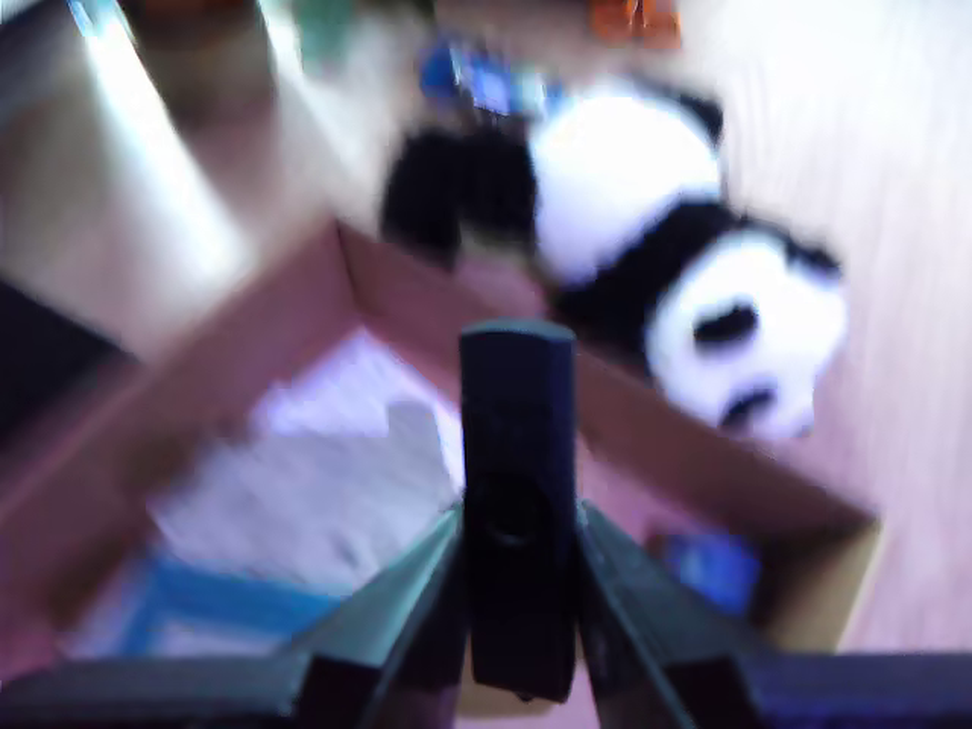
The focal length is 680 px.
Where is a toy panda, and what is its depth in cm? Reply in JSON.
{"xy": [700, 289], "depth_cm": 24.0}
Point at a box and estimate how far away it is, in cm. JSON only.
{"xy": [72, 515], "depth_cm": 20.2}
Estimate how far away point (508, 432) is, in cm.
10.8
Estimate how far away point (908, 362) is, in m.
0.29
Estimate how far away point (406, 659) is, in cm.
8.4
